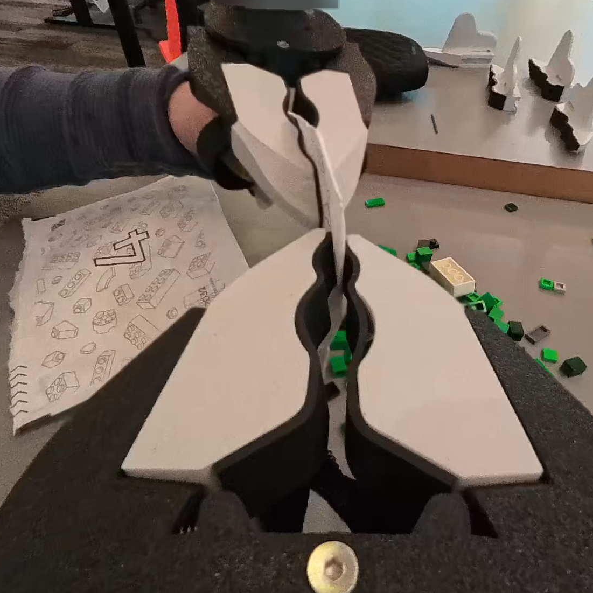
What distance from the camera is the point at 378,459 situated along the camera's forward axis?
2.75 inches

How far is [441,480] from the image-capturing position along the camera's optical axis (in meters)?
0.063

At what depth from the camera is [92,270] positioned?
0.306 meters

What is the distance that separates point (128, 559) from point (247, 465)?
18mm

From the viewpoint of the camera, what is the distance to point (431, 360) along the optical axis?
3.19 inches

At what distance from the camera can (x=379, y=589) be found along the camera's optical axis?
49 millimetres

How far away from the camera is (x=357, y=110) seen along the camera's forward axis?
19.3cm

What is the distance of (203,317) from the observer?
0.095m

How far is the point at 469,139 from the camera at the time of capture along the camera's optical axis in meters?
0.383

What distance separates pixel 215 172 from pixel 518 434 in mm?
227

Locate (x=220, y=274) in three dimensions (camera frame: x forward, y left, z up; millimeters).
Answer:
(278, 46, 15)

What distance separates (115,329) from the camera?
278 millimetres

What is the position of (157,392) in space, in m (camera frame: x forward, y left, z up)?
(0.079, 0.023, -0.016)

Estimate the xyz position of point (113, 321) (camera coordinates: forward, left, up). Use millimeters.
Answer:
(282, 111, -14)
